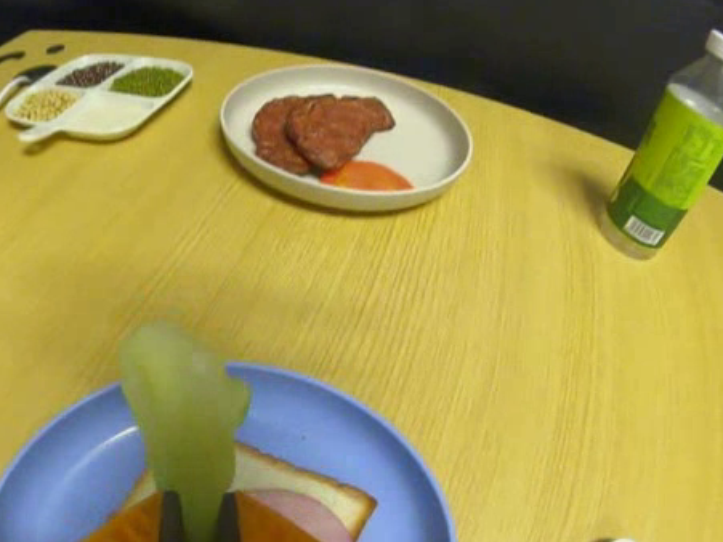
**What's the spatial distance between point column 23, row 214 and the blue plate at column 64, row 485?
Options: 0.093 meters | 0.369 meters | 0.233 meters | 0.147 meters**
0.233 meters

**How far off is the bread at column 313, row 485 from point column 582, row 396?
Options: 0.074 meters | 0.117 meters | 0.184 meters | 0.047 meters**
0.184 meters

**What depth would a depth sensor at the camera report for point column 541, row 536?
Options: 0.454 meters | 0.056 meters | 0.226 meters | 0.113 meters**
0.226 meters

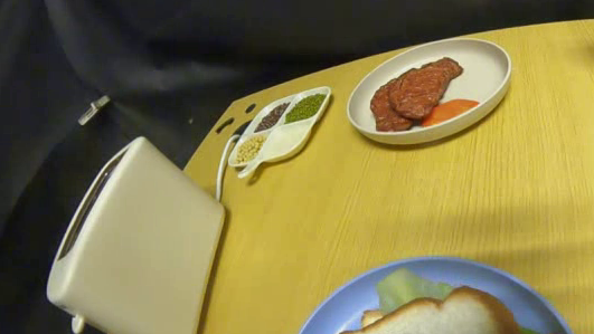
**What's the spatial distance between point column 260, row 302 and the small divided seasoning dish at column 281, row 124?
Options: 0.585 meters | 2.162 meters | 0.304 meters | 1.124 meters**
0.304 meters

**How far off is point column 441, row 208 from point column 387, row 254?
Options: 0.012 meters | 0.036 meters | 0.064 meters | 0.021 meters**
0.064 meters

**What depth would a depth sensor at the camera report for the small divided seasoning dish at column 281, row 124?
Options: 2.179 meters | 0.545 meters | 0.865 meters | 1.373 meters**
0.545 meters

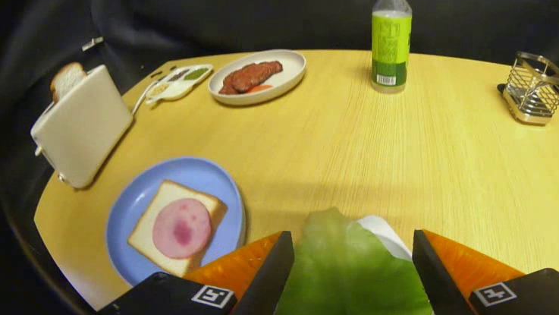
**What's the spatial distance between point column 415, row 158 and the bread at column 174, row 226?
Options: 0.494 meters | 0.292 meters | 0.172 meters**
0.292 meters

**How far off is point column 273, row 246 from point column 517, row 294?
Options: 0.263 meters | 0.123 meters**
0.123 meters

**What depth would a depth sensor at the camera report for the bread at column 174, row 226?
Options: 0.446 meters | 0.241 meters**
0.241 meters

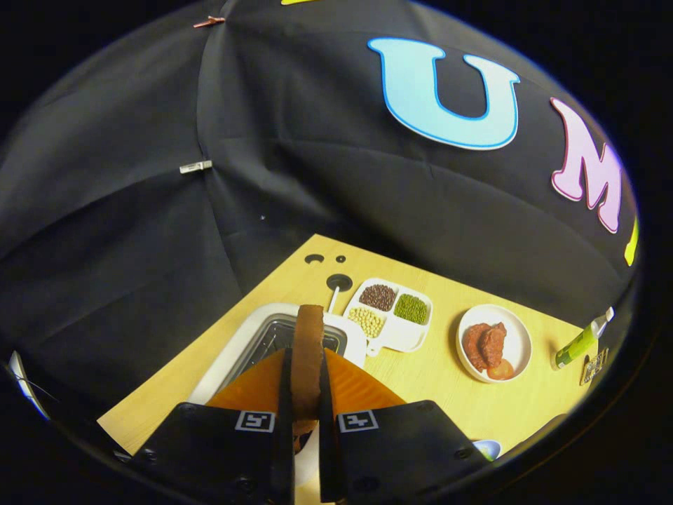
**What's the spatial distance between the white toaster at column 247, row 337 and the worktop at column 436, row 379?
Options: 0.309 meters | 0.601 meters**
0.309 meters

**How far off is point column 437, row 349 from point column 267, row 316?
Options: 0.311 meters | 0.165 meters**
0.311 meters

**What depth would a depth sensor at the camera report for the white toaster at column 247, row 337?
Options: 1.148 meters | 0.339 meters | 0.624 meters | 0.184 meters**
0.184 meters

